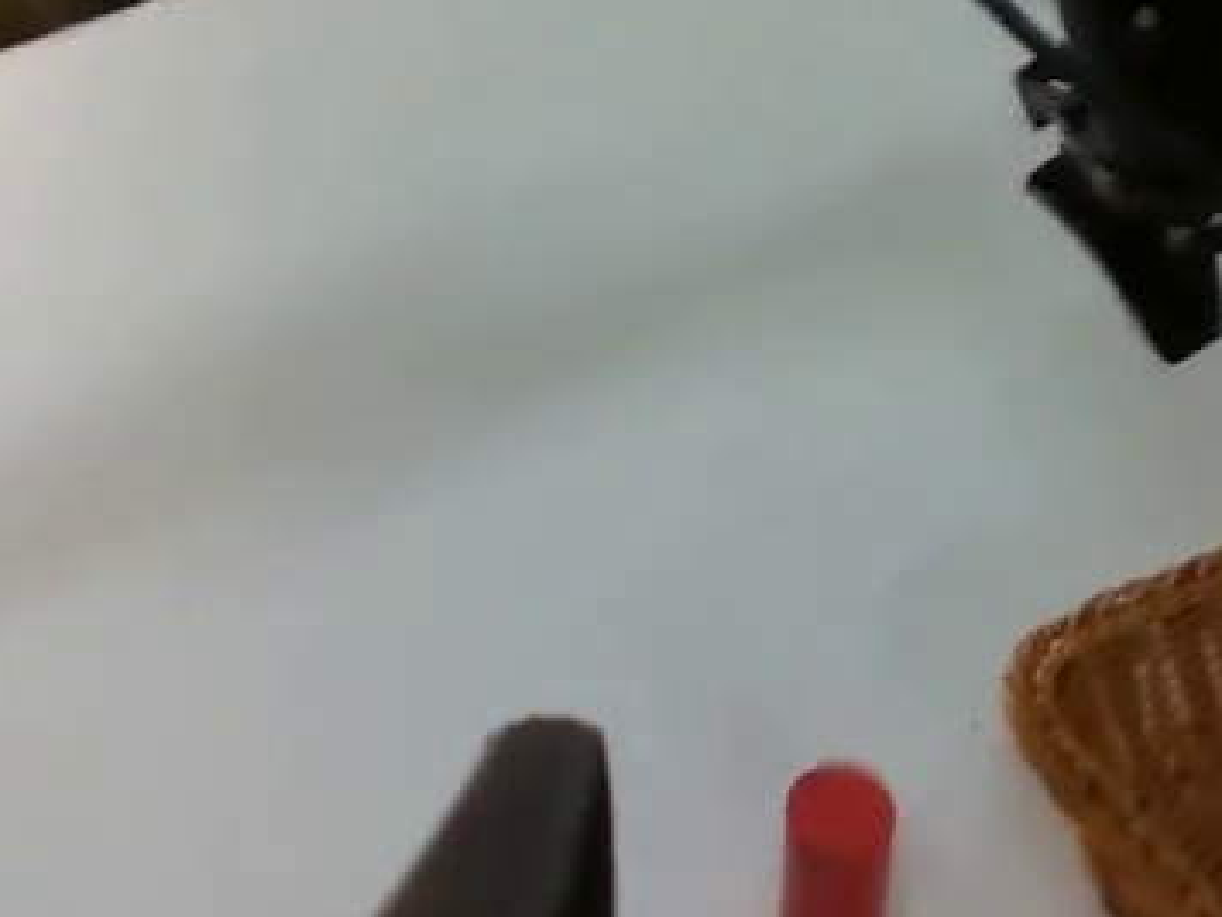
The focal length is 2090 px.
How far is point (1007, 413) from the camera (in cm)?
75.7
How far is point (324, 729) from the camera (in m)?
0.64
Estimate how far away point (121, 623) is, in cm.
67.1
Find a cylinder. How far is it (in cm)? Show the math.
Position in the image: (839, 815)
Endpoints: (782, 870), (885, 877)
Size in the image = sqrt((885 - 782)**2 + (877 - 870)**2) = 103 px
Real size ~ 2.7 cm
Depth = focal length * real size / size in the image = 2090 * 2.7 / 103 = 54.8 cm
